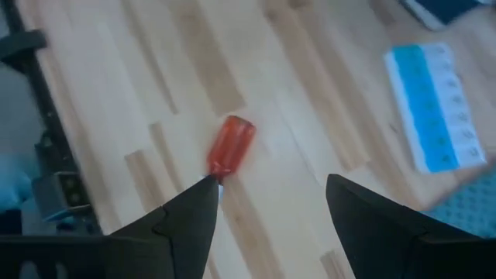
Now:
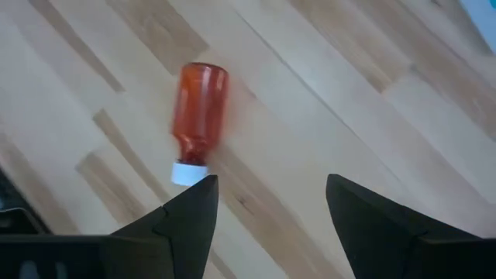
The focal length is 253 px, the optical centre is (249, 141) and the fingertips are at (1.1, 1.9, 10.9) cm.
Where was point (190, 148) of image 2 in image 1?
[215, 170]
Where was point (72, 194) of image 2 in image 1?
[115, 176]
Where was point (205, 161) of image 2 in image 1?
[222, 183]
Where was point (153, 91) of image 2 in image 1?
[199, 122]
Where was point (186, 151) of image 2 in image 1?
[212, 172]
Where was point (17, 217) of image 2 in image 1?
[75, 181]
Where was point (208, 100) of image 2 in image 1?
[237, 143]
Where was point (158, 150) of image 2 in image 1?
[189, 164]
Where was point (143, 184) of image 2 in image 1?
[171, 186]
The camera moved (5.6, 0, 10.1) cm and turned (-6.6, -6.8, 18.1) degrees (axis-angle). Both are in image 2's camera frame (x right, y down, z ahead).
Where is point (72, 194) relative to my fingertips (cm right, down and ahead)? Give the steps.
Same point in image 1: (115, 176)
Lens distortion: small
Corrected for the turn = (115, 176) rotated by (6.6, 6.8, -18.1) degrees = (164, 179)
Parallax in x = 164 - 72 = 92 px
Pixels from centre = 164 - 249 = -85 px
Depth = (focal length · move right - pixels from centre · move ahead) / parallax = (253 · 5.6 - (-85) · 10.1) / 92 = (1416.8 - (-858.5)) / 92 = 2275.3 / 92 = 24.7 cm
Right of the camera ≈ -17.5 cm
Down from the camera ≈ 5.3 cm
From the fingertips = (right, down, depth) - fingertips = (-17.5, 5.3, 24.7) - (1.1, 1.9, 10.9) = (-18.6, 3.4, 13.8) cm
Would closing now pinch that exact spot? no
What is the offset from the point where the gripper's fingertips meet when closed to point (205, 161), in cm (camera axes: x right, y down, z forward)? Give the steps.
Same point in image 1: (222, 183)
Lens distortion: small
Corrected for the turn = (222, 183) rotated by (6.6, 6.8, -18.1) degrees = (261, 155)
Parallax in x = 261 - 205 = 56 px
Pixels from centre = 261 - 249 = 12 px
Depth = (focal length · move right - pixels from centre · move ahead) / parallax = (253 · 5.6 - 12 · 10.1) / 56 = (1416.8 - 121.2) / 56 = 1295.6 / 56 = 23.1 cm
Right of the camera = (x - centre x) · depth / focal length = (205 - 249) · 23.1 / 253 = -4.0 cm
Down from the camera = (y - centre y) · depth / focal length = (161 - 141) · 23.1 / 253 = 1.8 cm
From the fingertips = (right, down, depth) - fingertips = (-4.0, 1.8, 23.1) - (1.1, 1.9, 10.9) = (-5.1, -0.1, 12.2) cm
Would closing now pinch that exact spot? no
